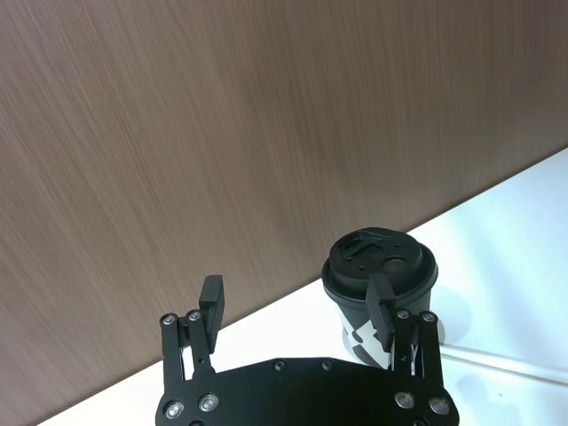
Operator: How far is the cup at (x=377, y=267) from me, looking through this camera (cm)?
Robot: 26.1 cm
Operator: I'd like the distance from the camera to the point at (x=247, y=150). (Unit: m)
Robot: 0.364 m
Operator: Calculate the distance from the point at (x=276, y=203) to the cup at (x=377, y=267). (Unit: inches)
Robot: 6.5 in
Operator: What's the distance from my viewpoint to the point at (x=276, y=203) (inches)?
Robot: 15.6 in
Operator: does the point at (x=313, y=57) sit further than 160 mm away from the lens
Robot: Yes
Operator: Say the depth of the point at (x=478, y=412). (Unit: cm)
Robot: 25.3 cm
